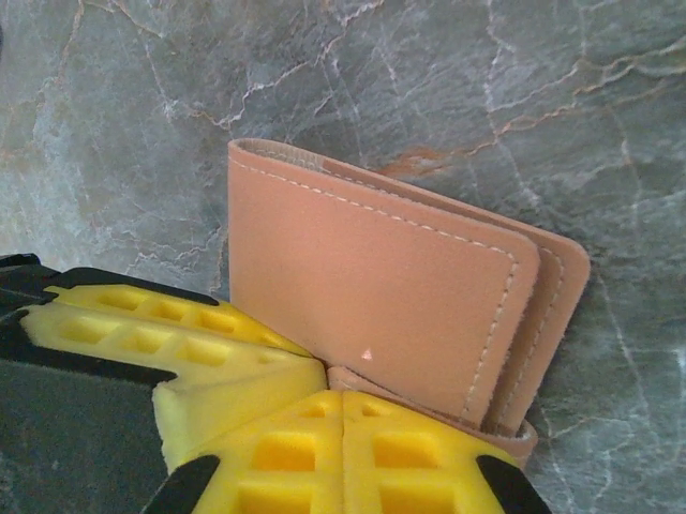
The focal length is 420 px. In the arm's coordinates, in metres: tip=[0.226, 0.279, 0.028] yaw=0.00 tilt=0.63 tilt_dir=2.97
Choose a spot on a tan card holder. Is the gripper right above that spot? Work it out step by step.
Tan card holder: at (434, 302)
Spot straight below the gripper: (389, 371)
Gap right in the picture ~ 0.017 m
Gap up in the picture ~ 0.031 m
Picture right, in the arm's axes = (cos(yaw), sin(yaw)) = (cos(0.00), sin(0.00)) = (1.000, 0.000)
Picture up, in the arm's axes = (-sin(yaw), cos(yaw)) = (0.000, 1.000)
Move = gap right * picture right + gap up * picture up = 0.017 * (1.000, 0.000) + 0.031 * (0.000, 1.000) = (0.017, 0.031) m
New position = tip + move = (0.226, 0.279) + (0.017, 0.031) = (0.243, 0.310) m
Length of the move = sqrt(0.017**2 + 0.031**2) = 0.035 m
Lined up (within 0.02 m)? 0.035 >= 0.02, so no
